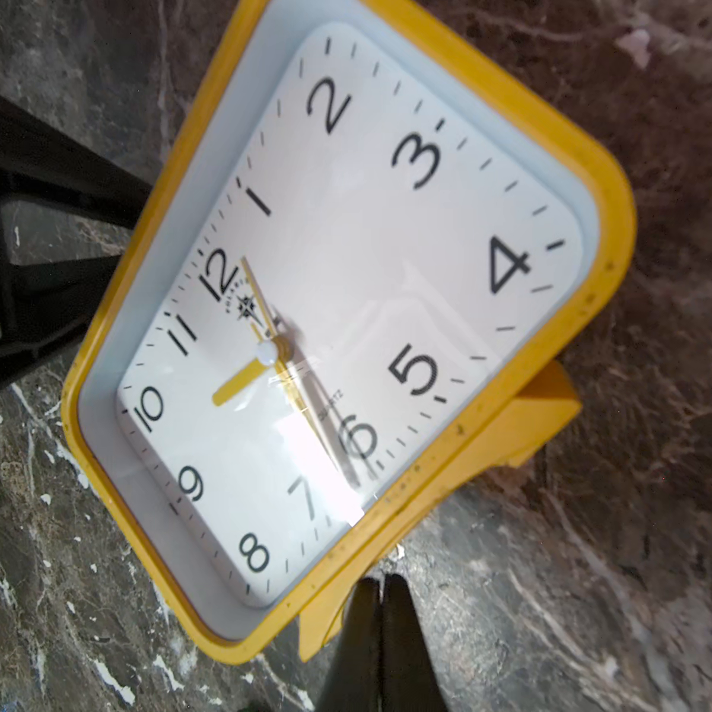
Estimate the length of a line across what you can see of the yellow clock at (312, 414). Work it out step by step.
Actual span ~ 14.2 cm
Edges: (204, 651), (478, 54)
Span in the image = sqrt((478 - 204)**2 + (651 - 54)**2) = 657 px
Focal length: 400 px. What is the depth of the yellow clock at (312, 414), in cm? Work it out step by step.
Depth = focal length * actual span / span in the image = 400 * 14.2 / 657 = 8.6 cm
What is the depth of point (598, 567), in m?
0.107
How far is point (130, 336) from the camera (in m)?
0.117
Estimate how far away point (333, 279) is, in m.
0.094
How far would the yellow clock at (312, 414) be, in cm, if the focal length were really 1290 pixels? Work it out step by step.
Depth = focal length * actual span / span in the image = 1290 * 14.2 / 657 = 27.9 cm
